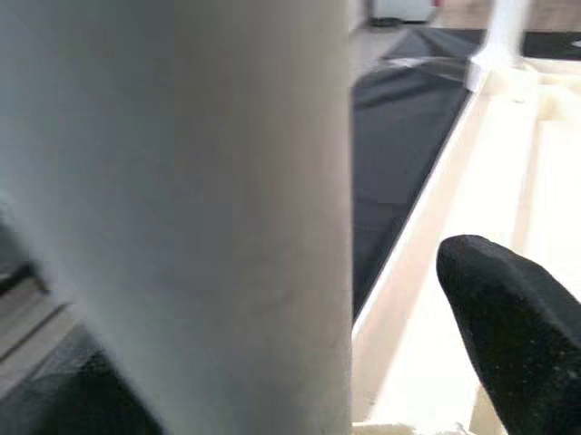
Find the depth of the surface at <494, 327>. Use cm.
It's about 7.2 cm away.
Find the depth of the surface at <129, 190>. Use cm.
It's about 4.8 cm away.
Find the depth of the surface at <71, 218>. Use cm.
It's about 5.3 cm away.
Find the depth of the surface at <165, 104>. Use cm.
It's about 4.4 cm away.
